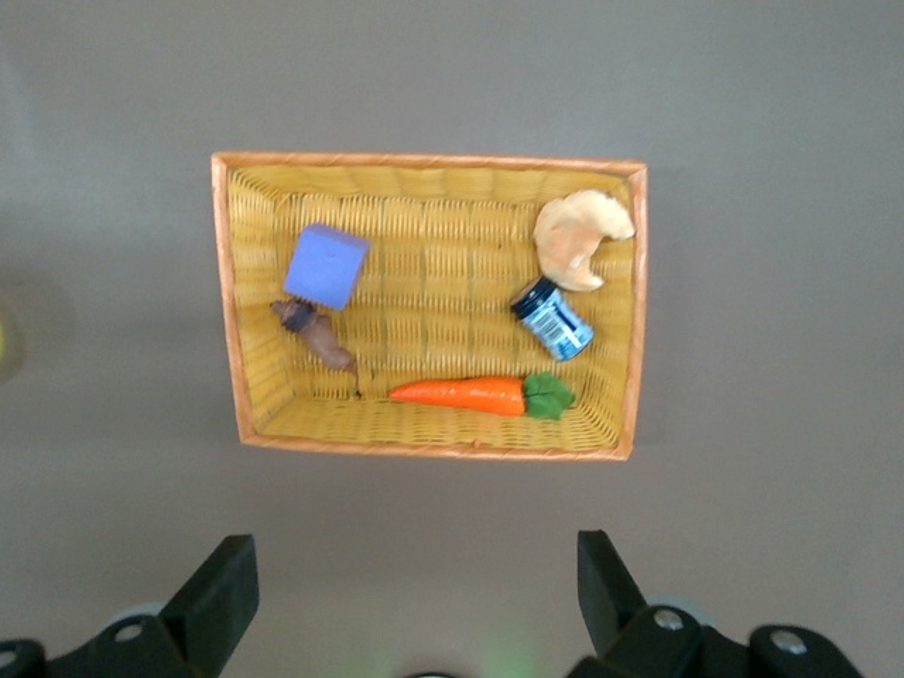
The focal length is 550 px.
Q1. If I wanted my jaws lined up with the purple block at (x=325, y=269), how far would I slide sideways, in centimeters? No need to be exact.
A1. 11 to the left

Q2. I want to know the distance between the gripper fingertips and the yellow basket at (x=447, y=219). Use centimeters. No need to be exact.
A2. 43

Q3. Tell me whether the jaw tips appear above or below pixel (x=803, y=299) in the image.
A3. below

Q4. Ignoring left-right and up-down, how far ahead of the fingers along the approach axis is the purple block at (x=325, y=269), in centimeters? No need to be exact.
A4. 36

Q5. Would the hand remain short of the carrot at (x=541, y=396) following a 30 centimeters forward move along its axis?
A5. yes

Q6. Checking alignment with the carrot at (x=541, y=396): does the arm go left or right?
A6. right

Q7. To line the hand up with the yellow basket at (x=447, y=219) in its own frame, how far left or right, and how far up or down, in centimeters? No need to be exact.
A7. 1 to the right, then 14 up

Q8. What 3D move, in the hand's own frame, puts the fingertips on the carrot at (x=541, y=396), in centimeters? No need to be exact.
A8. 10 to the right, then 4 down, then 39 forward

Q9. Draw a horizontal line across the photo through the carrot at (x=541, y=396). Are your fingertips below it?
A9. yes

